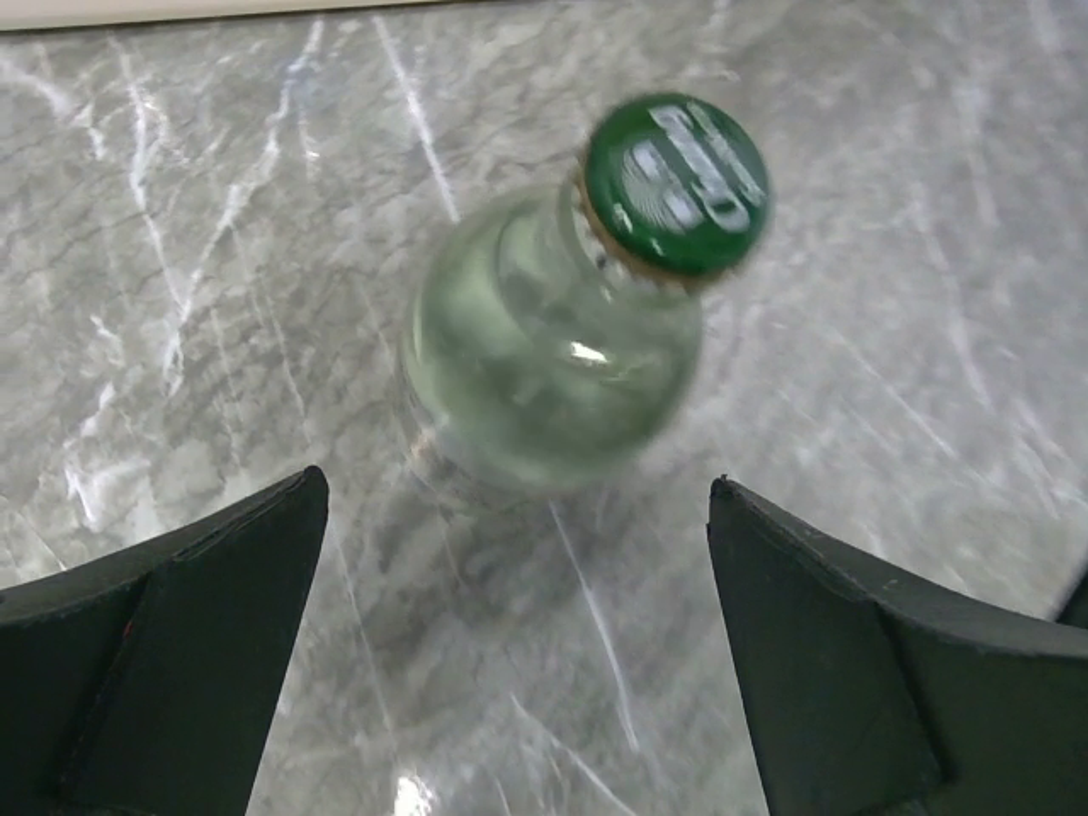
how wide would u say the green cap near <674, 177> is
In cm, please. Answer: About 2.5 cm, judging by the image.
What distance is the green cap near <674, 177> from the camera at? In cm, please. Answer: Estimated at 8.5 cm.
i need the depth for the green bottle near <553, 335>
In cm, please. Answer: Maybe 10.9 cm.
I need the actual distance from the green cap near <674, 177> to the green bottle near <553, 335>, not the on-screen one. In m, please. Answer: It comes to 0.033 m.
